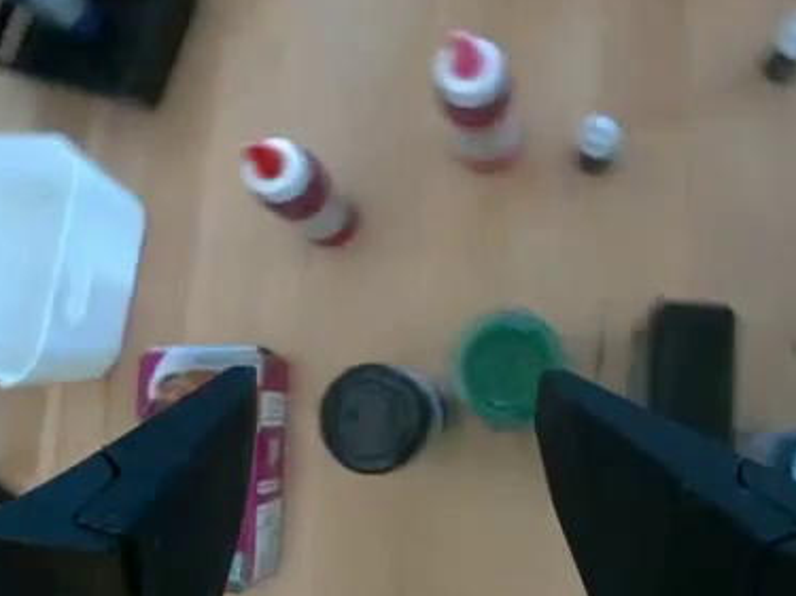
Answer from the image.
If the green-lidded jar at pixel (x=510, y=348) is nudged a bit to the right in the camera view, does the horizontal gap between it and the black-lidded jar at pixel (x=383, y=408) shrink? -> No.
When the green-lidded jar at pixel (x=510, y=348) and the black-lidded jar at pixel (x=383, y=408) are slid together sideways, which edge of the green-lidded jar at pixel (x=510, y=348) makes contact, right or left? -> Left.
